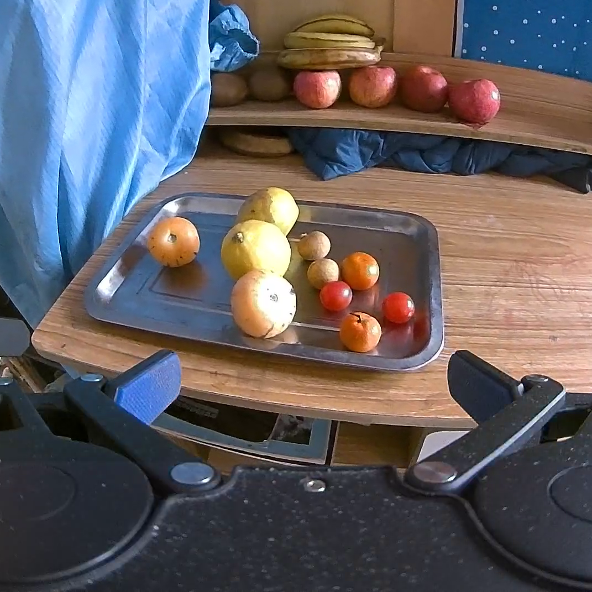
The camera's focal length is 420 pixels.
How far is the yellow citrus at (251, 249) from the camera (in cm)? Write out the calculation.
True span ~ 5.7 cm
Endpoints: (220, 253), (289, 245)
Apparent span = sqrt((289 - 220)**2 + (253 - 245)**2) = 69 px
Depth = focal length * true span / apparent span = 420 * 5.7 / 69 = 34.7 cm
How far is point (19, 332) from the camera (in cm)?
14.6
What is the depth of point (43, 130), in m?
0.336
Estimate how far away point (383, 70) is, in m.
0.493
